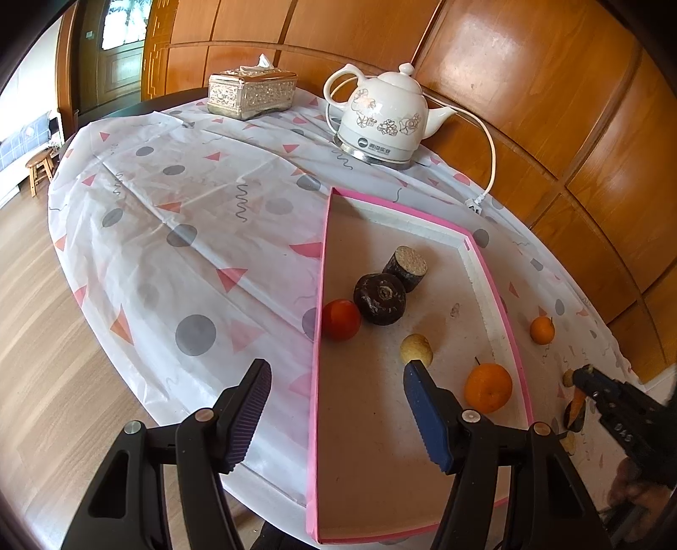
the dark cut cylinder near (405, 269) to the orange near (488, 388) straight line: 119 millimetres
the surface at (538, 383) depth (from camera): 231 millimetres
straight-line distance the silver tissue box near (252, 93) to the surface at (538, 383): 647 millimetres
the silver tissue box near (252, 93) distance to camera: 365 millimetres
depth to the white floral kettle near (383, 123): 339 millimetres
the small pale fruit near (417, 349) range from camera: 176 millimetres
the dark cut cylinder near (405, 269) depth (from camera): 213 millimetres
